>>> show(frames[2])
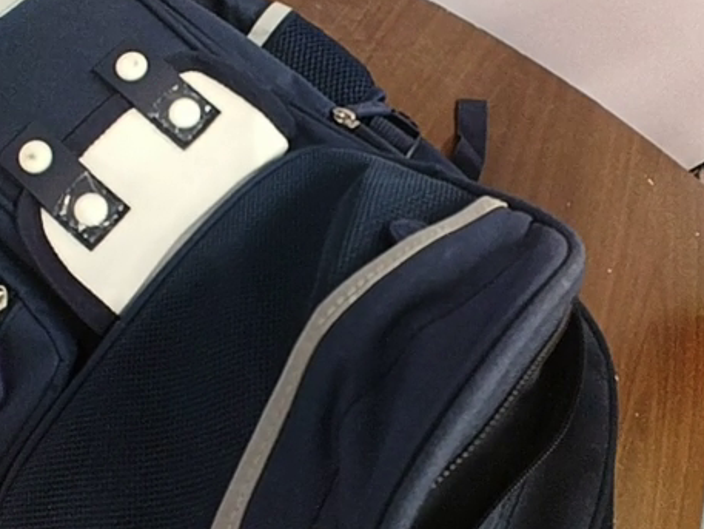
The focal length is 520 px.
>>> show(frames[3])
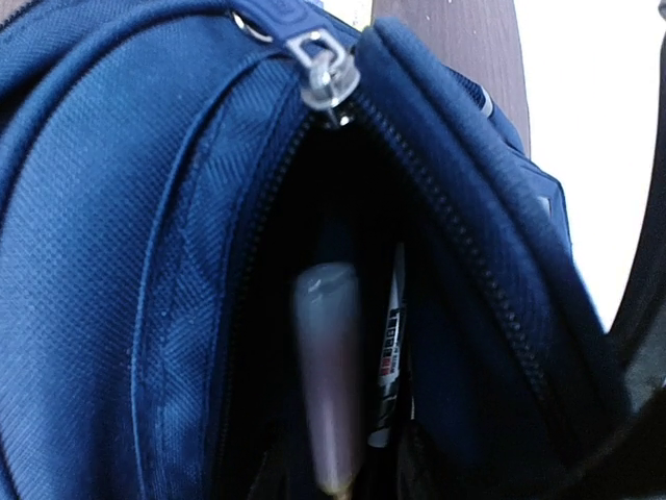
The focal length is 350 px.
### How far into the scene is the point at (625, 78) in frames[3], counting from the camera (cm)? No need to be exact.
~30 centimetres

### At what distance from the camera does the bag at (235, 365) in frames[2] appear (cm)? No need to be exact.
~18 centimetres

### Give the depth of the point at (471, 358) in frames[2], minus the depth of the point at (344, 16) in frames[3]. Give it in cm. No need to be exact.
-10 centimetres

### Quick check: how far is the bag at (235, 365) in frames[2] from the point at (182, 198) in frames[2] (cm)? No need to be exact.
~7 centimetres

